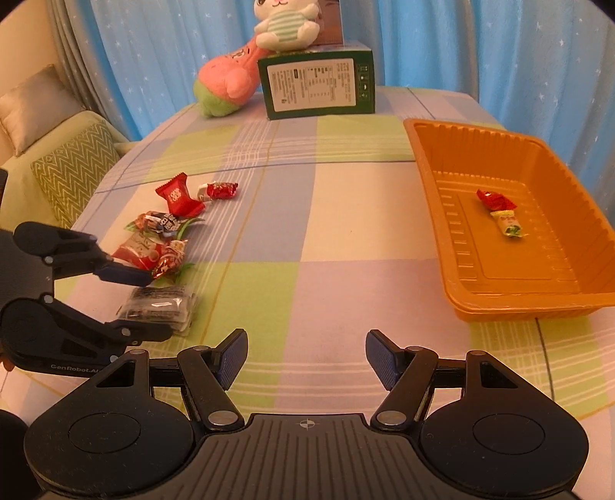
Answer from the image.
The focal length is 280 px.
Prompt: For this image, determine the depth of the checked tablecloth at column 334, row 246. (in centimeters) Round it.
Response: 27 cm.

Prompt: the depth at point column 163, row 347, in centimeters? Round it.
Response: 22 cm.

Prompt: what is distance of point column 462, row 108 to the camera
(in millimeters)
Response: 493 mm.

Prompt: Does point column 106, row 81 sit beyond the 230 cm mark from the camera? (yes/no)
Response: No.

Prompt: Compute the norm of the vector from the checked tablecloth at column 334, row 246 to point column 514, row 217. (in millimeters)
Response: 203 mm.

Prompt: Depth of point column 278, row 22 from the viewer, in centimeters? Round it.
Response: 38 cm.

